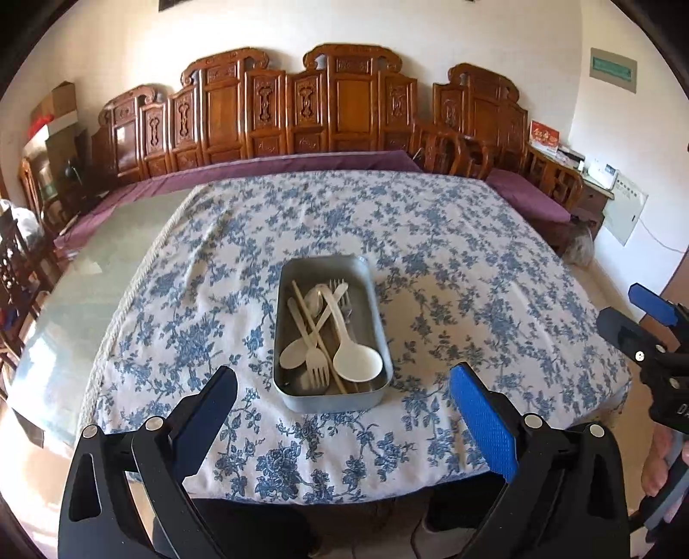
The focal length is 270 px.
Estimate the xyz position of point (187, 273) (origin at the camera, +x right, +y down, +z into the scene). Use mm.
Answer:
(-286, -35, 424)

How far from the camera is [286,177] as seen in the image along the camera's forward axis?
730mm

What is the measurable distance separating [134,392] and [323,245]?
0.410 m

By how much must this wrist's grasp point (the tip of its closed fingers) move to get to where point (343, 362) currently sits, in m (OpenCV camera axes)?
(-0.001, 0.045, 0.166)

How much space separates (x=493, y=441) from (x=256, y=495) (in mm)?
251

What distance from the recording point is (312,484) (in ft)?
0.713

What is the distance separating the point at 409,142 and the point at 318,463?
149.6 cm

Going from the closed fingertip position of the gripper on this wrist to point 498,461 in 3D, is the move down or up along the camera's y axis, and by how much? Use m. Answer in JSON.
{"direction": "down", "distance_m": 0.022}

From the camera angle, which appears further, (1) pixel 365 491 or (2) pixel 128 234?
(2) pixel 128 234

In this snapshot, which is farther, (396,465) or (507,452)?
(396,465)

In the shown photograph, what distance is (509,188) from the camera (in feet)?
3.348

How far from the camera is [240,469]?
0.730 feet

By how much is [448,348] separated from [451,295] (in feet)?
0.349

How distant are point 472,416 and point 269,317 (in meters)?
0.322

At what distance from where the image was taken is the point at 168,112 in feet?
3.298

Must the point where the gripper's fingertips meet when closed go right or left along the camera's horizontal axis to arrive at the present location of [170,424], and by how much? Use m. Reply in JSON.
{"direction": "left", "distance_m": 0.058}

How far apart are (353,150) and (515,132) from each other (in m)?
1.087

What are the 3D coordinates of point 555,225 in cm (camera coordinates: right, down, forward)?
(104.9, -33.3, 97.2)

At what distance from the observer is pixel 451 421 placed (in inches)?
10.48

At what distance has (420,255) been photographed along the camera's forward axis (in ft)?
1.576

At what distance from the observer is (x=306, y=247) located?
0.485 m

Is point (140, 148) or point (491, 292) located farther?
point (140, 148)

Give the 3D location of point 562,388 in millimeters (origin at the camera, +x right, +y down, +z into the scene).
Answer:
(333, 146, 281)

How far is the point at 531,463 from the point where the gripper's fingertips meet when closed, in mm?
99

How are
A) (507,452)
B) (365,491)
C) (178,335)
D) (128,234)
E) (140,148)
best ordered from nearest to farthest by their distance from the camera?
1. (507,452)
2. (365,491)
3. (178,335)
4. (128,234)
5. (140,148)

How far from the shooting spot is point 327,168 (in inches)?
42.18

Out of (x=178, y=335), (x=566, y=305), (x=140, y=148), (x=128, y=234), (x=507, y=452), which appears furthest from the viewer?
(x=140, y=148)
